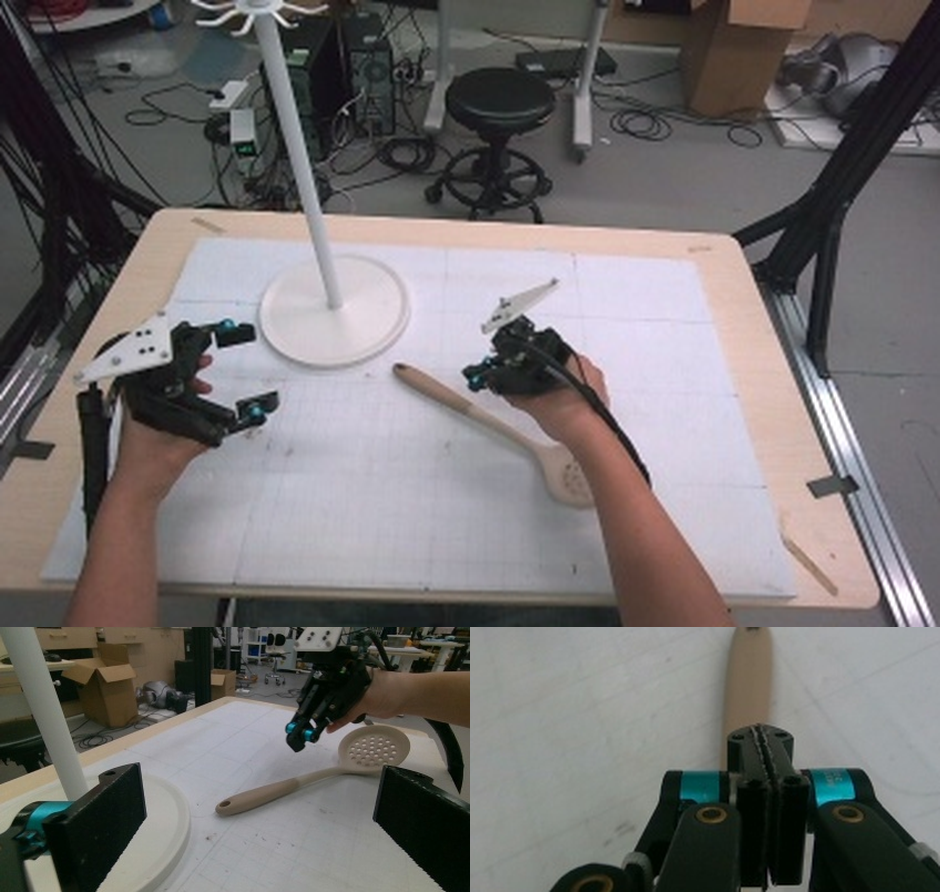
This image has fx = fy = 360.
Let me know the depth of the handle @ x=748, y=669.
Answer:
Looks like 185 mm.
I need the actual distance from the spot at pixel x=505, y=778 to the spot at pixel x=657, y=639, not the on-screen one.
Answer:
Looks like 110 mm.
Estimate the distance from the camera to the spot at pixel x=937, y=803.
Answer:
It's 154 mm away.
Give the depth of the spot at pixel x=657, y=639 relative to the camera.
Answer:
About 208 mm from the camera.
So how far away from us is the spot at pixel x=691, y=687 in this picture?
Answer:
It's about 192 mm away.
please estimate depth for the spot at pixel x=505, y=778
Answer:
Roughly 186 mm from the viewpoint.
